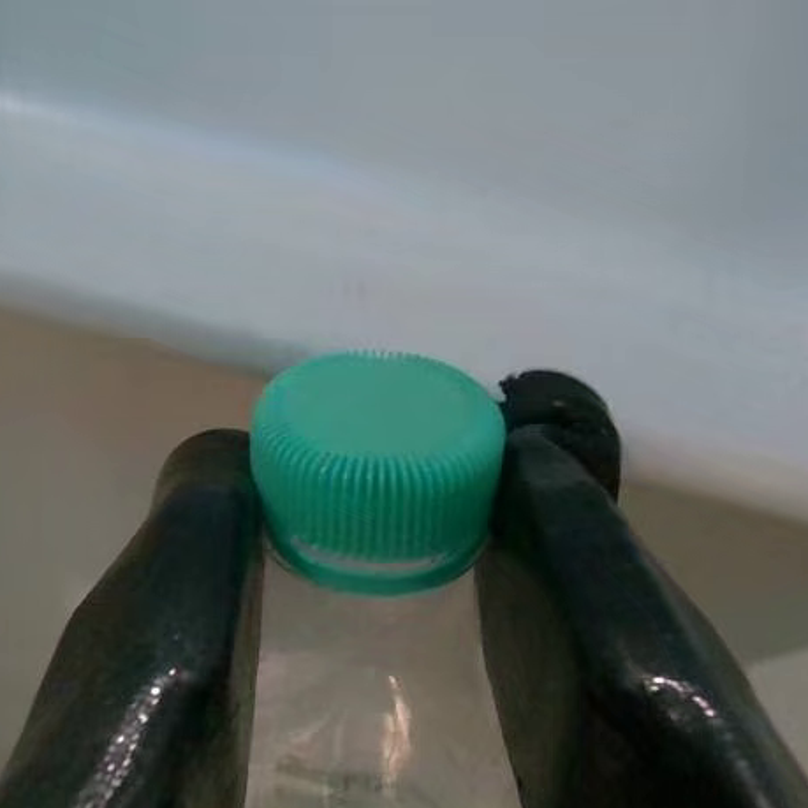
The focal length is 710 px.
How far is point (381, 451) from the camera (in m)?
0.076
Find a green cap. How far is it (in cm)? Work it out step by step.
Location: (375, 444)
Opposite edges: (254, 473), (499, 473)
Size in pixels = 499 - 254 = 245 px
Actual size ~ 2.8 cm
Depth = focal length * actual size / size in pixels = 710 * 2.8 / 245 = 8.1 cm
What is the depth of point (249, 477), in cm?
8.2
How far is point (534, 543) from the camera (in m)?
0.072
